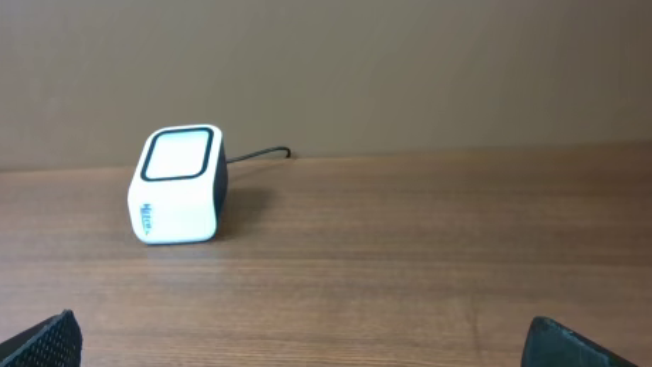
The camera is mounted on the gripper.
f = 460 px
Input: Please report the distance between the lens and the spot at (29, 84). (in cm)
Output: Around 62.5 cm.
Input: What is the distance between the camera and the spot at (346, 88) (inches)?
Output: Around 23.3 in.
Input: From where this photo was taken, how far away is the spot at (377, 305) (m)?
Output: Around 0.369 m.
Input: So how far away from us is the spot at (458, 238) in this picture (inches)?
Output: Around 17.3 in.
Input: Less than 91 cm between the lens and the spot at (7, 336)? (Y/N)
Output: Y.
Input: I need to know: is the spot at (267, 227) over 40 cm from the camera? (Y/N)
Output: Y.
